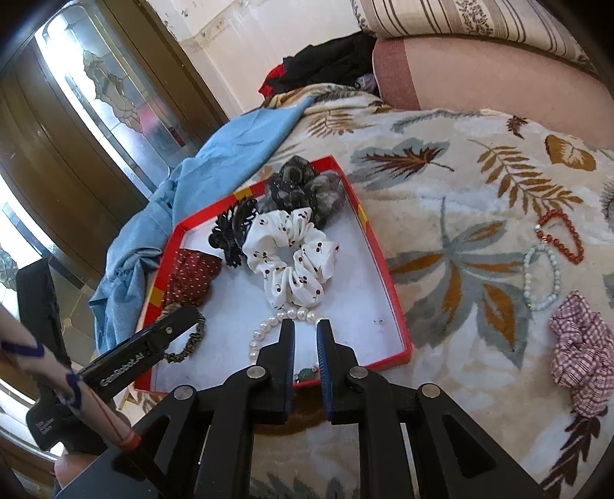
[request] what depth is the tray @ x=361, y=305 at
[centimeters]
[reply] About 17.6 centimeters.
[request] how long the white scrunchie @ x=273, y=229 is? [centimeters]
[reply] It comes to about 8.7 centimeters.
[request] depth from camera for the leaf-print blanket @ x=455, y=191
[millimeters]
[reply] About 206 millimeters.
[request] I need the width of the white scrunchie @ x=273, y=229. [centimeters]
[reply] It measures about 6.0 centimeters.
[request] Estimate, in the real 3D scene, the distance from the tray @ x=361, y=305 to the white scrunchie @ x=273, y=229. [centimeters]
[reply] 9.1 centimeters
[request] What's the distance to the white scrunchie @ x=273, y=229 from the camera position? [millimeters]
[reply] The camera is 187 millimeters from the white scrunchie @ x=273, y=229.
